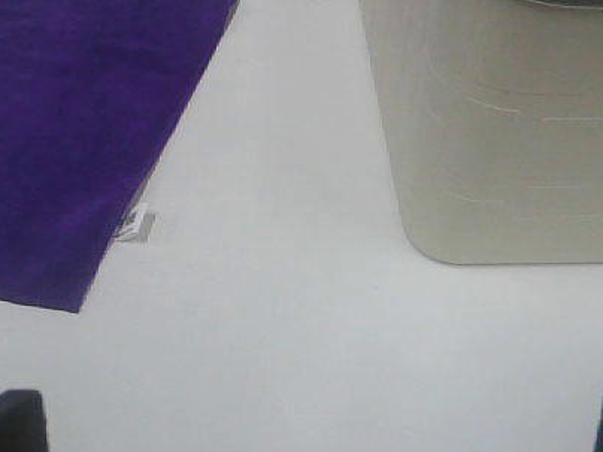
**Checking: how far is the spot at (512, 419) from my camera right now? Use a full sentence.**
The spot at (512, 419) lies at roughly 0.408 m from the camera.

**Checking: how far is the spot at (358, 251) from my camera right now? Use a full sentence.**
The spot at (358, 251) lies at roughly 0.474 m from the camera.

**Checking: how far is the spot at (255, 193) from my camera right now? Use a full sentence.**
The spot at (255, 193) lies at roughly 0.499 m from the camera.

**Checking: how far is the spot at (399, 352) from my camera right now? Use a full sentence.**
The spot at (399, 352) lies at roughly 0.429 m from the camera.

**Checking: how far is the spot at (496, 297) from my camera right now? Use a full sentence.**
The spot at (496, 297) lies at roughly 0.459 m from the camera.

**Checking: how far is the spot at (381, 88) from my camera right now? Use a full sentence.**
The spot at (381, 88) lies at roughly 0.543 m from the camera.

